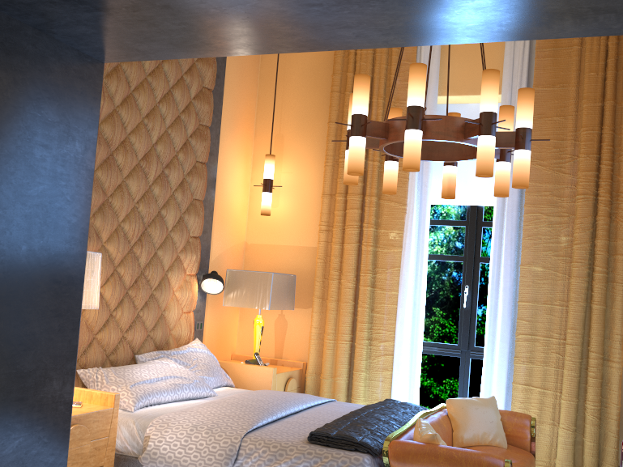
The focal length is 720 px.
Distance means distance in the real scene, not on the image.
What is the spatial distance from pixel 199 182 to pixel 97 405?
2.25m

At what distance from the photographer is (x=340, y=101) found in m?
6.16

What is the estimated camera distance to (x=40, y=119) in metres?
2.41

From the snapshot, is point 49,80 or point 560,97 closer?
point 49,80

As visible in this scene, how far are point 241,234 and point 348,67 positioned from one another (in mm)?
1734

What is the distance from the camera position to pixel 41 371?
246 cm

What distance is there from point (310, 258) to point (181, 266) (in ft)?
4.32

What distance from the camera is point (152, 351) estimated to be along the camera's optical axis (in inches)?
199

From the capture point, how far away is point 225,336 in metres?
6.27

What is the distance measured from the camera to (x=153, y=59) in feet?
8.58

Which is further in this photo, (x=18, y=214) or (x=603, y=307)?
(x=603, y=307)

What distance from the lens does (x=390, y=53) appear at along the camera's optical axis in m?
6.03

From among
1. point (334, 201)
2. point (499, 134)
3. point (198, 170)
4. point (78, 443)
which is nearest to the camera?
point (78, 443)

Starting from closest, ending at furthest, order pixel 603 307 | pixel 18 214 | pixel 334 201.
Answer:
1. pixel 18 214
2. pixel 603 307
3. pixel 334 201

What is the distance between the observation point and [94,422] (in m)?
3.58

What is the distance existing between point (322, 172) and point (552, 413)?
2725 mm

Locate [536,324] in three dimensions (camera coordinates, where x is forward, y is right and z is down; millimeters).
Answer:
(5403, 1703, 692)

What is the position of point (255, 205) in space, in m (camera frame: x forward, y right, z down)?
(6.53, -0.51, -0.25)

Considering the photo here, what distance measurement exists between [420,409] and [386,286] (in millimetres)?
1360

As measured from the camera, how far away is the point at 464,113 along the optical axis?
20.1 feet

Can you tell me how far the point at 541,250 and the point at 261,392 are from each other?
238 cm

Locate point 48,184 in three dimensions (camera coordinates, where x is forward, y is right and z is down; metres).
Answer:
(2.46, -0.90, -0.17)

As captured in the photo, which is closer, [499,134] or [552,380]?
[499,134]
